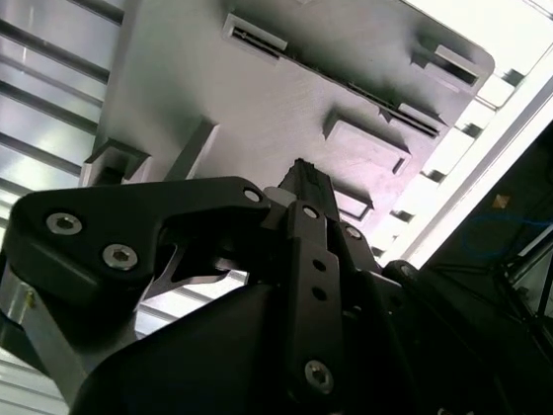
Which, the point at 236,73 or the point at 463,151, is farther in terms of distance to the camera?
the point at 463,151

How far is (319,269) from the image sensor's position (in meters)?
0.099

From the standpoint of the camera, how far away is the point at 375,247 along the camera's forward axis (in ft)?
1.061

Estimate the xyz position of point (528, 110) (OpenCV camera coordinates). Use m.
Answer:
(0.168, -0.065, 0.257)

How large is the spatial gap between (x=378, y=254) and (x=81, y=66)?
261 mm

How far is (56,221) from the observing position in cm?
7.6

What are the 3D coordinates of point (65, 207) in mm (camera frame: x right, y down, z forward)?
(-43, 0, 80)

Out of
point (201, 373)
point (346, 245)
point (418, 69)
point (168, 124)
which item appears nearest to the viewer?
point (201, 373)

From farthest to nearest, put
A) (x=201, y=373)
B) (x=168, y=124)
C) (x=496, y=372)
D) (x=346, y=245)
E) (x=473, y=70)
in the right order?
(x=168, y=124), (x=473, y=70), (x=346, y=245), (x=496, y=372), (x=201, y=373)

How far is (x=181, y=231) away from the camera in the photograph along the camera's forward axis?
0.330ft

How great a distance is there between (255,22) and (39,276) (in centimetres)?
20.3

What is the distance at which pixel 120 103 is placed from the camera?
0.859 ft

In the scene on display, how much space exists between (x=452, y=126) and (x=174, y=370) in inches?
9.92

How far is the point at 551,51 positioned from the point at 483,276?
1.175 meters

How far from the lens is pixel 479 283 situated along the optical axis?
1264 mm

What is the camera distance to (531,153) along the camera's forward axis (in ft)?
3.684

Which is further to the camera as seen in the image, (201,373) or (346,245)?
(346,245)

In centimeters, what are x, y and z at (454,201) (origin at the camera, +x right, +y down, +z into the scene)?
(13.6, -0.5, 29.7)

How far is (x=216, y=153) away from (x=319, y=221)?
163 millimetres

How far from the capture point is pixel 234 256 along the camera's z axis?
0.116 m

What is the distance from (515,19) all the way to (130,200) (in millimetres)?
248

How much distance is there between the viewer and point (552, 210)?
120.6cm
